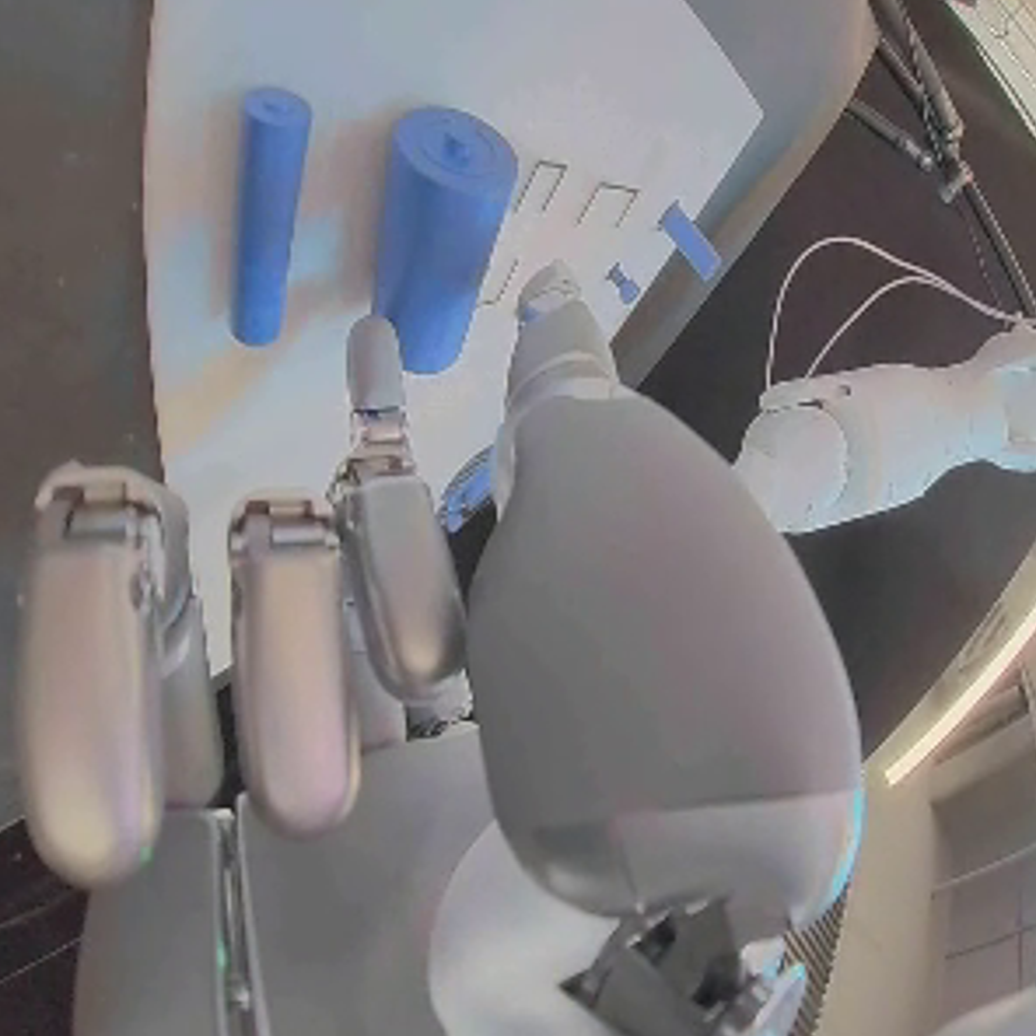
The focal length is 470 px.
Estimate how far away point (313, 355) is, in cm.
15.4
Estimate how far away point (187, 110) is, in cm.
7.3
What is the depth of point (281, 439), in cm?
17.4
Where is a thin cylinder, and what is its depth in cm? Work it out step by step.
Pixel: (267, 208)
Endpoints: (263, 345), (277, 90)
Size in the image = √((277 - 263)² + (345 - 90)²) = 255 px
Actual size ≈ 5.0 cm
Distance = focal length × actual size / size in the image = 470 × 5.0 / 255 = 9.2 cm
